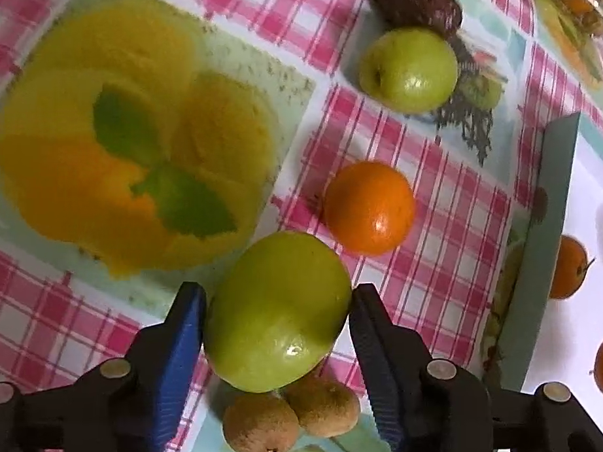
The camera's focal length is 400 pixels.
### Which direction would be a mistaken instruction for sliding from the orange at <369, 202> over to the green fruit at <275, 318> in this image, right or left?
right

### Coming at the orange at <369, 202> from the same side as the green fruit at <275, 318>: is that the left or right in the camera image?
left

